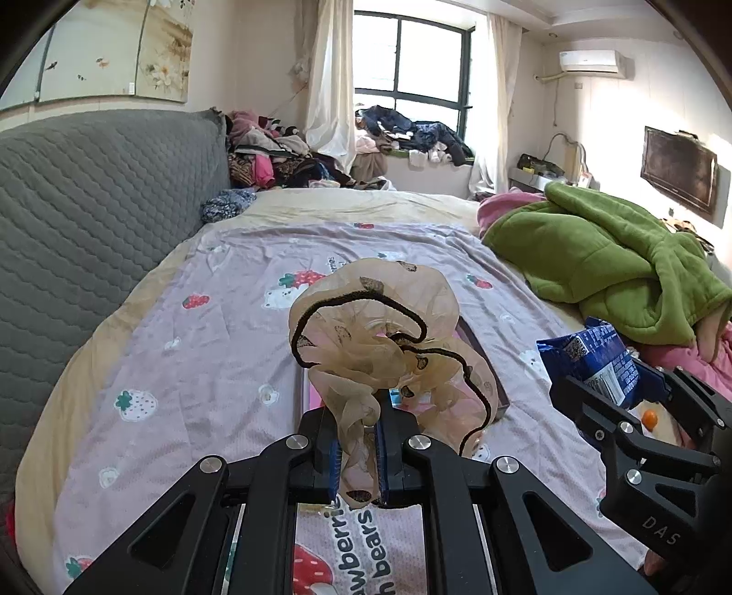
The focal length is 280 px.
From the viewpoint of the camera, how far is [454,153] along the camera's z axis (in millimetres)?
2496

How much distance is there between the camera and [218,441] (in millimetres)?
313

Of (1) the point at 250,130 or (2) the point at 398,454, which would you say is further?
(1) the point at 250,130

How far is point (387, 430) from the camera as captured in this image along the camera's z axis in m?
0.084

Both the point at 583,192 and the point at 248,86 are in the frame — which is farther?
the point at 248,86

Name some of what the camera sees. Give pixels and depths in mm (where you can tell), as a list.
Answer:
- sheer beige scrunchie [369, 321]: 90 mm
- grey quilted headboard [91, 206]
- packet [590, 353]: 103 mm

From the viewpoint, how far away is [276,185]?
5.519ft

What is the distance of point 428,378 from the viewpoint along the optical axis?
10.5 centimetres

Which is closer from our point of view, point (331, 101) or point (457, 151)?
point (331, 101)

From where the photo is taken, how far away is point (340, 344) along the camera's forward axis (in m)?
0.091

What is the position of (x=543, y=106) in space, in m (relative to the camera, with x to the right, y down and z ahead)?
(2.079, -2.373, 2.053)

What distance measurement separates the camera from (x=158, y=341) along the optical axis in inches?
17.64

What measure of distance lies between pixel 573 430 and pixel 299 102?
282.9 centimetres

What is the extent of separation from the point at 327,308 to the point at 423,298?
0.033 m

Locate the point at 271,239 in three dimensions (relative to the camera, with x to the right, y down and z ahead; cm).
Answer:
(-28.7, -23.9, 85.0)

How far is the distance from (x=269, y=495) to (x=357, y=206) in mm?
1326

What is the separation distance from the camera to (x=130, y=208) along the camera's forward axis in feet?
2.015

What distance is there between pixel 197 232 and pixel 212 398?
95.3 cm
